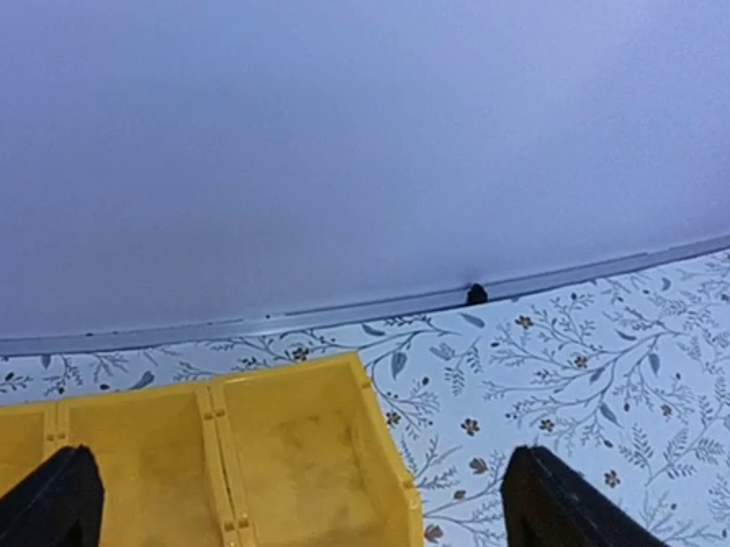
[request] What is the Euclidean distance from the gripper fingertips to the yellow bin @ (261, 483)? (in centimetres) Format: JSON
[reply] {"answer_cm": 36.6}
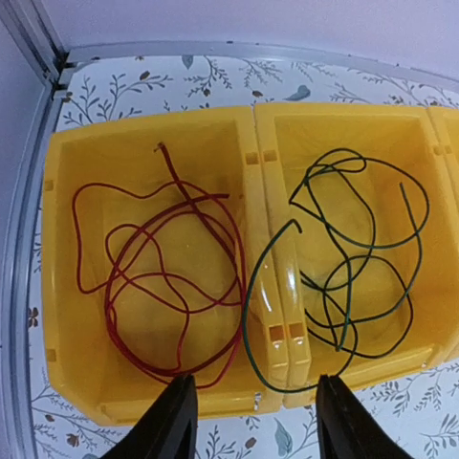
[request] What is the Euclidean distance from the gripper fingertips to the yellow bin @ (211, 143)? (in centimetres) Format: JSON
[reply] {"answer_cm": 13.9}
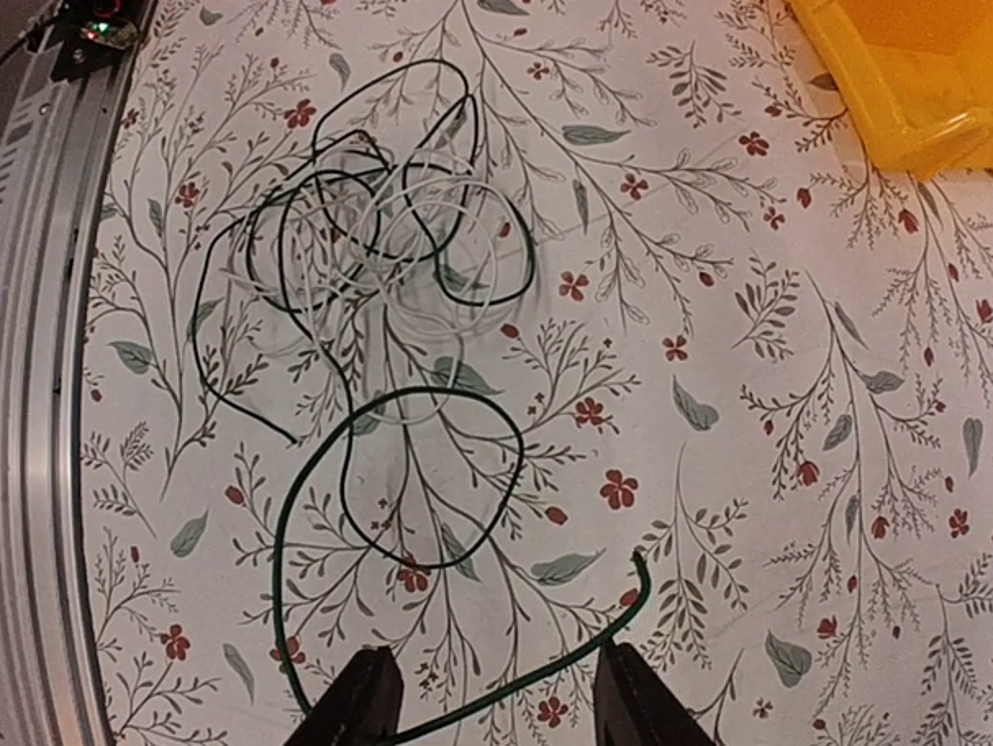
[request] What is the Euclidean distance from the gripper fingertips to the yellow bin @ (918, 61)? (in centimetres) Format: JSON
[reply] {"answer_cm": 45.0}
